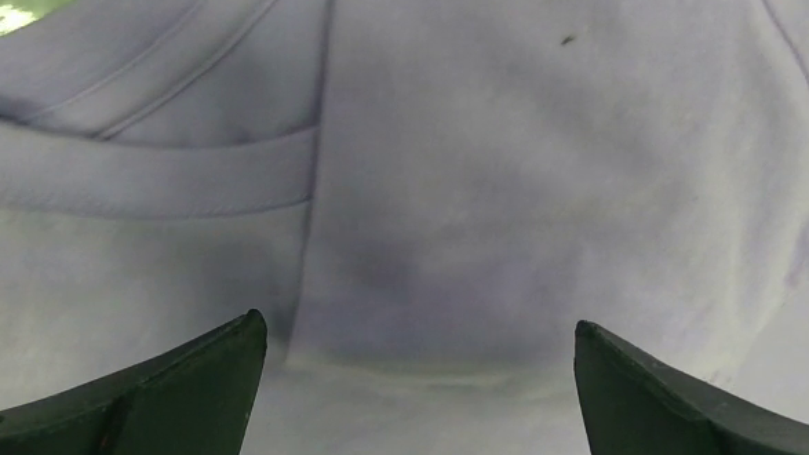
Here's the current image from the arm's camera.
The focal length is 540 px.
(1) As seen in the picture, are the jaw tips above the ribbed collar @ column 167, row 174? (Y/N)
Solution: N.
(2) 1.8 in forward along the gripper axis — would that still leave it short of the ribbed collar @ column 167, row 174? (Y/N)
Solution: N
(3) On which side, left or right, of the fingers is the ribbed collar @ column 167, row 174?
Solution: My answer: left.
